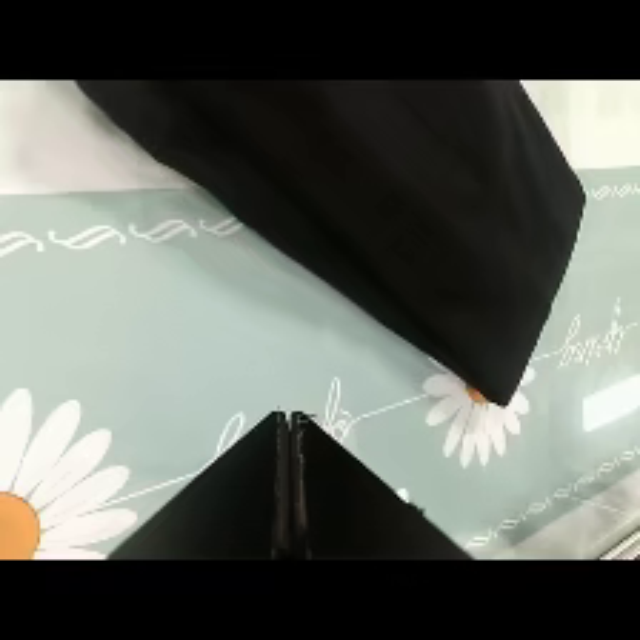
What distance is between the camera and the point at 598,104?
529mm

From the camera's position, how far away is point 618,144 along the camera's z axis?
21.78 inches

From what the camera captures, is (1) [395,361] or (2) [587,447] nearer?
(1) [395,361]

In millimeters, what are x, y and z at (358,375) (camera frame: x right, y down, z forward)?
(34, 25, 390)

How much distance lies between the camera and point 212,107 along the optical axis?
313 millimetres

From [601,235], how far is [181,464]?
401mm

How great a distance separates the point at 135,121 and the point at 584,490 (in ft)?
1.555

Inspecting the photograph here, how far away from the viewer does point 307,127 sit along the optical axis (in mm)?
343

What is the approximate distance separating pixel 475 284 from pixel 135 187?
231 millimetres

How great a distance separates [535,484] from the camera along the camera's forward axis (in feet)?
1.712

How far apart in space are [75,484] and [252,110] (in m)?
0.187

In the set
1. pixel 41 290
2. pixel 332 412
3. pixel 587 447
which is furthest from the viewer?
pixel 587 447

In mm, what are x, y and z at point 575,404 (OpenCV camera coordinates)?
(223, 59, 551)

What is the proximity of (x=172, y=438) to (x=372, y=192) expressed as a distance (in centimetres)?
17.0

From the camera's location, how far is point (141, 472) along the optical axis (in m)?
0.308

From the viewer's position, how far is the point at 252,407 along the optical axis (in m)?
0.344

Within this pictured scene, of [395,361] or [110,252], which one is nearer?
[110,252]

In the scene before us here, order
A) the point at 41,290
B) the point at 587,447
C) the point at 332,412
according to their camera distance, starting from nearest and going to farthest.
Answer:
the point at 41,290 < the point at 332,412 < the point at 587,447

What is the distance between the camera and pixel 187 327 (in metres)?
0.318

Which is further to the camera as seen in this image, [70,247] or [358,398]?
[358,398]

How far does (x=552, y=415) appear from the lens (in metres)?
0.529

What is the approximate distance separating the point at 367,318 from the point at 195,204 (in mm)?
125

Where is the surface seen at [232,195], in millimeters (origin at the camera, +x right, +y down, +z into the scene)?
(-31, -64, 327)
